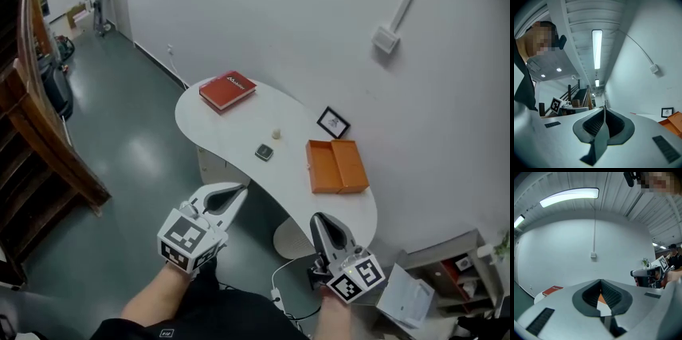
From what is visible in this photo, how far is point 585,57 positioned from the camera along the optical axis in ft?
5.21

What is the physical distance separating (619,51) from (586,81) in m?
2.42

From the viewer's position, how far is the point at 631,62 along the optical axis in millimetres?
744

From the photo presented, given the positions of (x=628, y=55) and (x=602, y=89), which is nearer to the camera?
(x=628, y=55)

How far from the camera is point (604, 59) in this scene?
1.78 metres

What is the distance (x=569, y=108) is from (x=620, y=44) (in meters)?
1.45

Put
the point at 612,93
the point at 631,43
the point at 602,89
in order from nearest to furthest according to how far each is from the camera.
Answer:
the point at 631,43 → the point at 612,93 → the point at 602,89

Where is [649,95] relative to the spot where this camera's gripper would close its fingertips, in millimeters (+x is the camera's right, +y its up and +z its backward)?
(708, -116, -372)

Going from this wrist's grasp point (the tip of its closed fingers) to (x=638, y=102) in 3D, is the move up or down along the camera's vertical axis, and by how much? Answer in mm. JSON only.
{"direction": "down", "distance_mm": 289}

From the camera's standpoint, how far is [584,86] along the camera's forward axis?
5458 millimetres

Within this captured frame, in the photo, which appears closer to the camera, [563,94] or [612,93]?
[612,93]

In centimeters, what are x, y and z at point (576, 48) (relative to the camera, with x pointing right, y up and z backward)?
(-64.1, 102.2, -120.7)

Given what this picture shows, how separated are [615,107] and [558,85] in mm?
3364

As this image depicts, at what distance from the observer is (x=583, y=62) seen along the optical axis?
180.8cm

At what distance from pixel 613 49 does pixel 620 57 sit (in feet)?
1.67

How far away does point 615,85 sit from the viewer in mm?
1770

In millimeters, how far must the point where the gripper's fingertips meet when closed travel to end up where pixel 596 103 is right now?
5113

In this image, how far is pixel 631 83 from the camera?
854 millimetres

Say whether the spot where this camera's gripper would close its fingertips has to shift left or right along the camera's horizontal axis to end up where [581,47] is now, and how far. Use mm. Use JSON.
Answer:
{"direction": "left", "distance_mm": 497}

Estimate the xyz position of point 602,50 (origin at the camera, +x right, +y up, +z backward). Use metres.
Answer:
(0.106, 1.074, -1.384)

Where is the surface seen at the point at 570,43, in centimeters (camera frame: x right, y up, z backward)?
(-63.9, 90.0, -88.7)

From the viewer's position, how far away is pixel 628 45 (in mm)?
692

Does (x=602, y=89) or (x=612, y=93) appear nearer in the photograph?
(x=612, y=93)

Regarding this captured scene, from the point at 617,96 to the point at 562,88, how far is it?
127.35 inches

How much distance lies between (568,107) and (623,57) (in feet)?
4.17

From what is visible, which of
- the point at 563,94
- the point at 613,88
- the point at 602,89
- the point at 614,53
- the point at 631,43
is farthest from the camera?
the point at 602,89

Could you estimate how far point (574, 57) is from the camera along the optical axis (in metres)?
1.28
